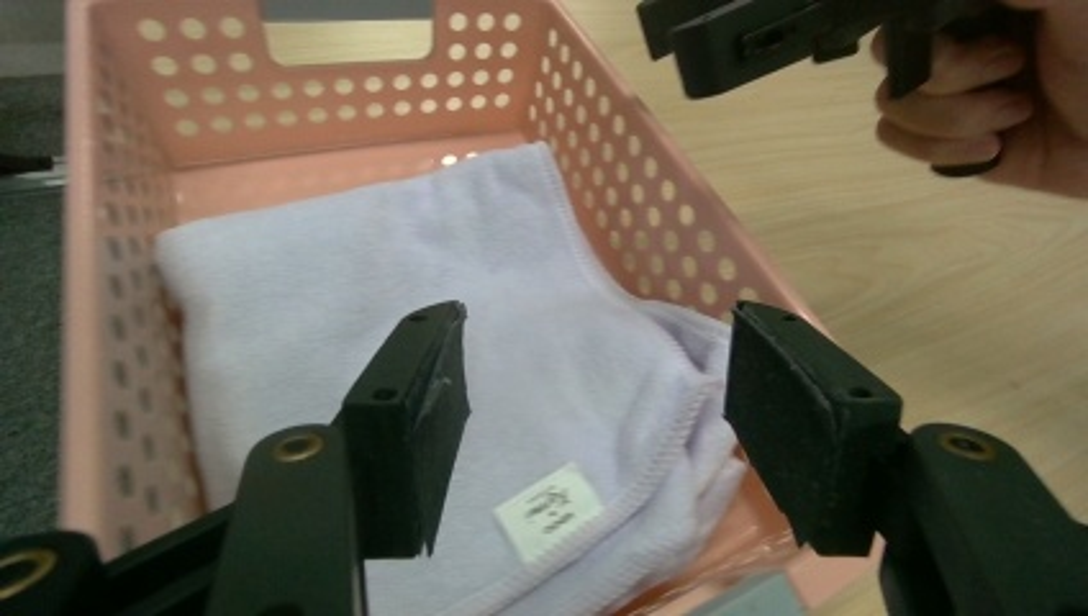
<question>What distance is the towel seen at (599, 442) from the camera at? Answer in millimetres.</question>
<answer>213 mm</answer>
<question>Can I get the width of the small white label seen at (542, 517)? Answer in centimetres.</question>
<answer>2.1 cm</answer>
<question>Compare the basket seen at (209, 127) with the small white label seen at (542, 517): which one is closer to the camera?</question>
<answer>the small white label</answer>
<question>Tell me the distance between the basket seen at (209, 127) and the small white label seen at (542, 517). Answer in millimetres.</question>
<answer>244 mm</answer>
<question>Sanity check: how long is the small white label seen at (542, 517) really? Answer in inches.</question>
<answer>1.3 in</answer>
